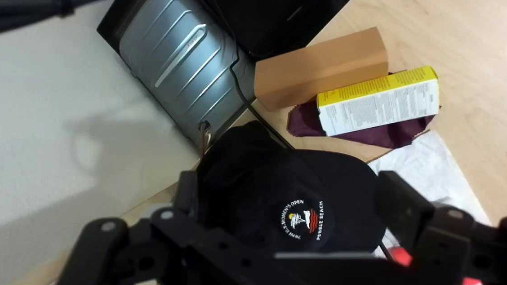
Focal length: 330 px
Need the cap seen at (291, 189)'s length. Reply in plain English.
Answer: It's about 26.1 cm long.
From this photo, how wide is the cap seen at (291, 189)? Reply in plain English.
Answer: Maybe 14.5 cm.
